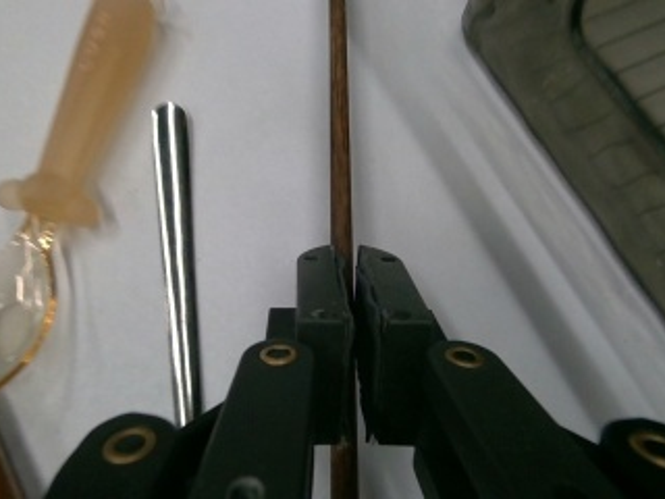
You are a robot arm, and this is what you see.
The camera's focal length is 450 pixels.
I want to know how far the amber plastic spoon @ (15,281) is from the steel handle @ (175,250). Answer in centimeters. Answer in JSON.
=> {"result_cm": 4.2}
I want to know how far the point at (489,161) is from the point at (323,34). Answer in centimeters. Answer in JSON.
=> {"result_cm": 6.7}
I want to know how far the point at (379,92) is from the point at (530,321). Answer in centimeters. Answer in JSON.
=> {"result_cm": 7.9}
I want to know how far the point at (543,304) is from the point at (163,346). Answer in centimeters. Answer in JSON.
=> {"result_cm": 10.0}
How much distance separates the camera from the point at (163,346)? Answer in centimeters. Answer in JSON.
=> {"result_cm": 11.3}
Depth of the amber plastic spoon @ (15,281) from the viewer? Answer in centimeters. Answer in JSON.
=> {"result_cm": 11.2}
